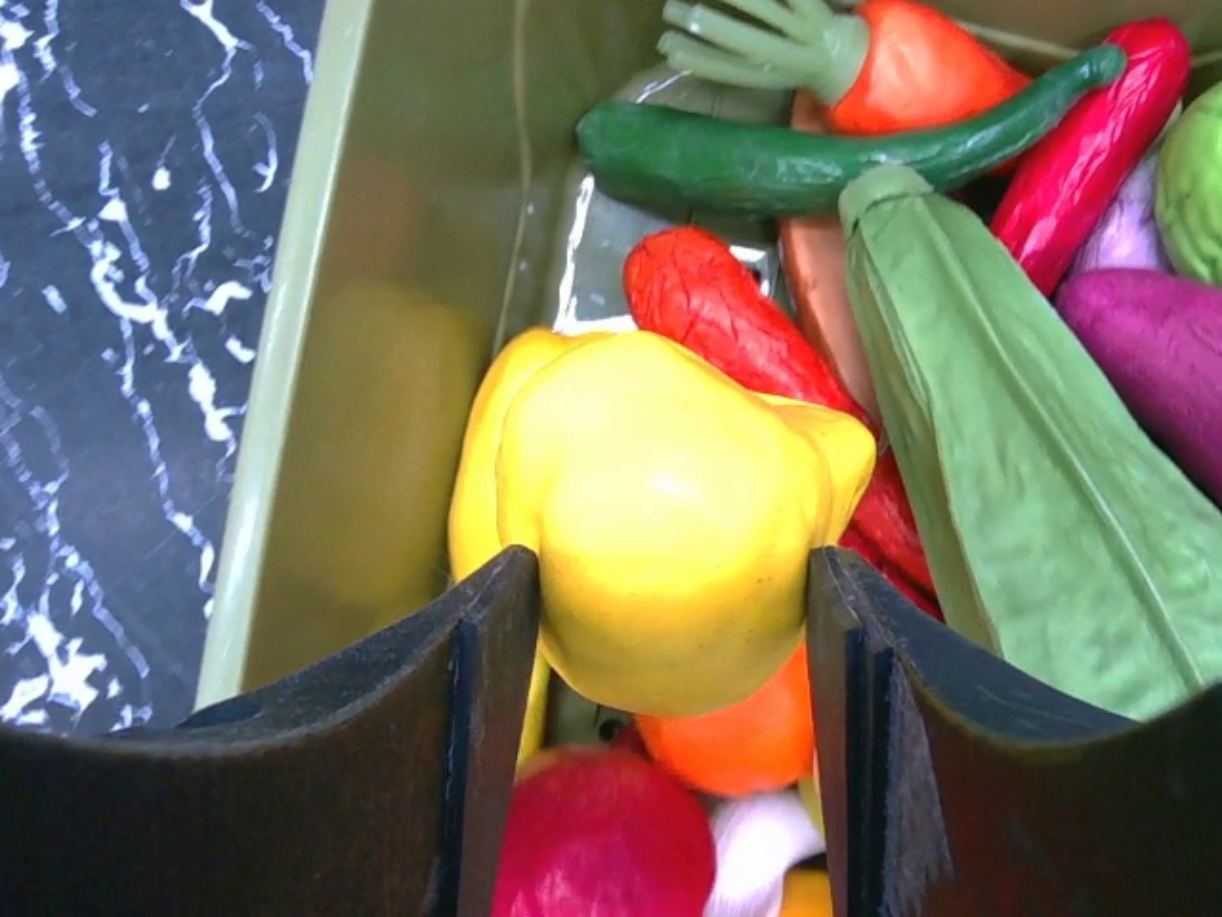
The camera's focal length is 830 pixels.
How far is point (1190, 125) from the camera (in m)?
0.208
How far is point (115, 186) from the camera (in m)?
0.301
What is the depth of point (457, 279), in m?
0.210
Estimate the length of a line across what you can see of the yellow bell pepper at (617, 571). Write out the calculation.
Physical span ≈ 6.2 cm
Edge pixels: (570, 686), (704, 361)
Apparent span = √((704 - 570)² + (686 - 361)²) = 352 px
